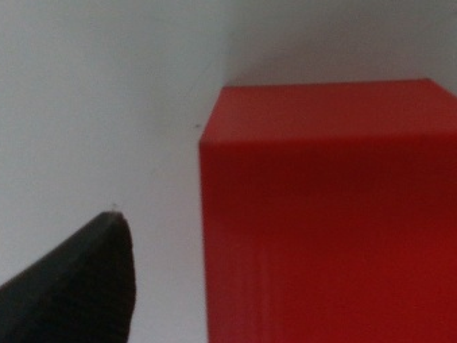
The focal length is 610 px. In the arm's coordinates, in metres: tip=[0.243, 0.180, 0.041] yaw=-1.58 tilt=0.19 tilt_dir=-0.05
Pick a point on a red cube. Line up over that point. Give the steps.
Red cube: at (355, 214)
Where the gripper would land: (318, 264)
Gap right in the picture ~ 0.005 m
Gap up in the picture ~ 0.015 m
Picture right, in the arm's axes = (cos(yaw), sin(yaw)) = (cos(-1.58), sin(-1.58)) = (-0.009, -1.000)
Picture up, in the arm's axes = (-sin(yaw), cos(yaw)) = (1.000, -0.009)
Move = gap right * picture right + gap up * picture up = 0.005 * (-0.009, -1.000) + 0.015 * (1.000, -0.009) = (0.015, -0.005) m
Goal = tip + move = (0.243, 0.180) + (0.015, -0.005) = (0.258, 0.175) m
Length of the move = sqrt(0.015**2 + (-0.005)**2) = 0.016 m
Lined up before the move (within 0.02 m)? 0.016 < 0.02, so yes
